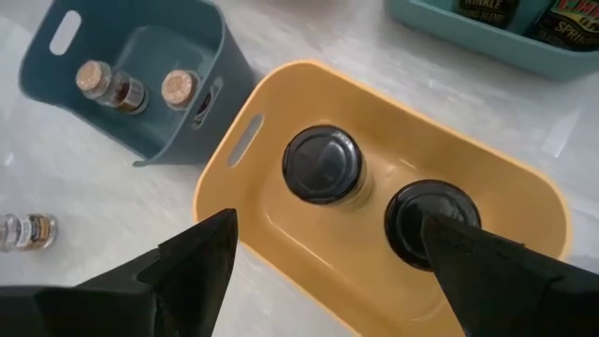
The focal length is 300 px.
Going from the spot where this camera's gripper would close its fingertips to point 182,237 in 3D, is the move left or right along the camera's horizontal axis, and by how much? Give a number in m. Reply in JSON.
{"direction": "left", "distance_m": 0.042}

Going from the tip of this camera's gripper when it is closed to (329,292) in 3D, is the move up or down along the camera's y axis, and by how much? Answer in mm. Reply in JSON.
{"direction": "down", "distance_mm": 72}

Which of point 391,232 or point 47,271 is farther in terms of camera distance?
point 47,271

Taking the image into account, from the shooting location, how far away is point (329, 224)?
10.08 inches

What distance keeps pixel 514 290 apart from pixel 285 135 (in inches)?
8.46

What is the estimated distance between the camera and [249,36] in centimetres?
32.2

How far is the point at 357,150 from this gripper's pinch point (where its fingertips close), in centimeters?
5.9

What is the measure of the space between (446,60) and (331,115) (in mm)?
110

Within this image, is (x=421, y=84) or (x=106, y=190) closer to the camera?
(x=421, y=84)

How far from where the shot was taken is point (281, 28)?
31.2 centimetres

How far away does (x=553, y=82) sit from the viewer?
0.233 metres

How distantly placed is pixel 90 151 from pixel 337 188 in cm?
33.5

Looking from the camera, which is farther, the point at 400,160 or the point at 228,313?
the point at 228,313

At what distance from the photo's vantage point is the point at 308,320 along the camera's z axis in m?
0.254

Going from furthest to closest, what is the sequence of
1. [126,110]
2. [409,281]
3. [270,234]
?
[126,110] → [270,234] → [409,281]

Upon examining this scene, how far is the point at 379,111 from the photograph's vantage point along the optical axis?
0.660 ft

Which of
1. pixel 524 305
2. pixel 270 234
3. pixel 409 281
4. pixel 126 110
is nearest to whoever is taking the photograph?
pixel 524 305

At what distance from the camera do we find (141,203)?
322 mm

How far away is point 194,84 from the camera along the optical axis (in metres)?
0.256

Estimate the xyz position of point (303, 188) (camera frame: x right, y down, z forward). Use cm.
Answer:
(0.1, 1.0, 16.2)

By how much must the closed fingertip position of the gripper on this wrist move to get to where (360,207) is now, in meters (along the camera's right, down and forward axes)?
(0.037, 0.012, 0.138)

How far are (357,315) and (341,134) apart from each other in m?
0.133

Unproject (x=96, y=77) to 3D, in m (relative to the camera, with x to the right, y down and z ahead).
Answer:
(-0.196, -0.088, 0.288)

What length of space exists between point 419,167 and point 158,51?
30.7 cm

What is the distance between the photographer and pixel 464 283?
0.082m

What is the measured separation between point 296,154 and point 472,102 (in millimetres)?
172

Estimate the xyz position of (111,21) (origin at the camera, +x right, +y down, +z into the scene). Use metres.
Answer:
(-0.209, -0.164, 0.331)
